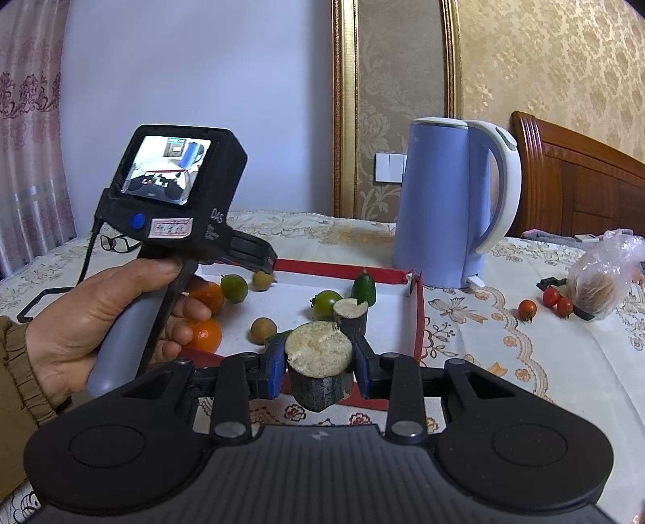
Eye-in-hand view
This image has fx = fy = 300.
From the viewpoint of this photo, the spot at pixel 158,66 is 82.7 cm away.
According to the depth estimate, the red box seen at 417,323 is 28.7 cm from the camera.
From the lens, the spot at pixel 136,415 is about 5.4 cm away.
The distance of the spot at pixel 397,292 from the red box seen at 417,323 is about 8.8 cm.
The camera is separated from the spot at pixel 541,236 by 80.0 cm.
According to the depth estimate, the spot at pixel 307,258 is 49.0 cm from the camera.
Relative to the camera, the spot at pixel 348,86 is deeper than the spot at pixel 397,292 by 39.8 cm.
